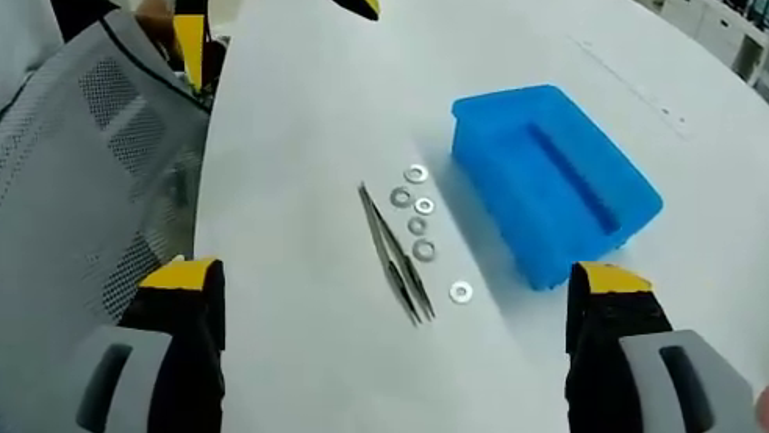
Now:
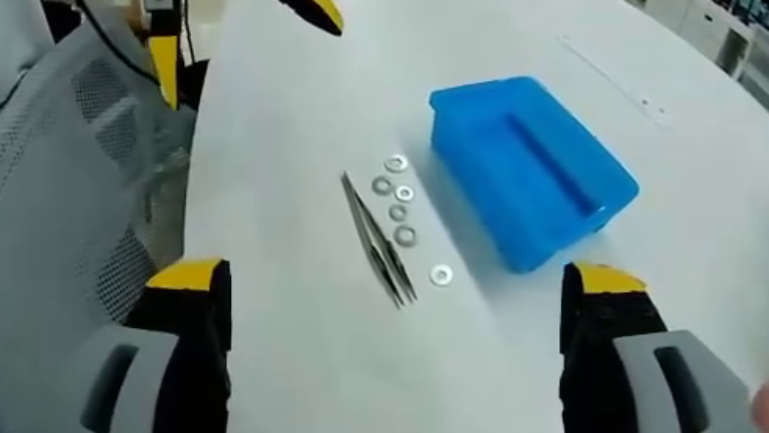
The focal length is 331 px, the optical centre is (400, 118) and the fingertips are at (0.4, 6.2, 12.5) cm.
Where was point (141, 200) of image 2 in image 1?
[151, 206]
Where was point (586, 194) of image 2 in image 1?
[608, 207]
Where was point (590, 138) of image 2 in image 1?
[613, 148]
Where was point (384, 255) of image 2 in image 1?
[402, 270]
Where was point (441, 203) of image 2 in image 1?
[461, 217]
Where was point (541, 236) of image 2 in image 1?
[562, 251]
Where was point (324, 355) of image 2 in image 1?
[336, 372]
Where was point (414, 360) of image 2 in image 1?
[430, 379]
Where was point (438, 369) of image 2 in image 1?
[454, 389]
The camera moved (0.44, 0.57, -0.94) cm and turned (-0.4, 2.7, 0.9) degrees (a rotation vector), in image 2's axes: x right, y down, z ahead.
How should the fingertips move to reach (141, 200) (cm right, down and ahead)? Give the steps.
Match in image 1: (151, 206)
Lens distortion: too large to triangulate
Depth ≈ 22.2 cm
Right of the camera ≈ -23.2 cm
Down from the camera ≈ 7.4 cm
Offset = (right, down, depth) - fingertips = (-23.2, 7.4, 22.2) - (0.4, 6.2, 12.5) = (-23.6, 1.2, 9.7) cm
Would the fingertips close on that exact spot? no
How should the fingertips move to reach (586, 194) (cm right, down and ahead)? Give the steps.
Match in image 1: (608, 207)
Lens distortion: too large to triangulate
Depth ≈ 26.0 cm
Right of the camera ≈ 16.8 cm
Down from the camera ≈ 6.9 cm
Offset = (right, down, depth) - fingertips = (16.8, 6.9, 26.0) - (0.4, 6.2, 12.5) = (16.4, 0.7, 13.5) cm
Would the fingertips close on that exact spot? no
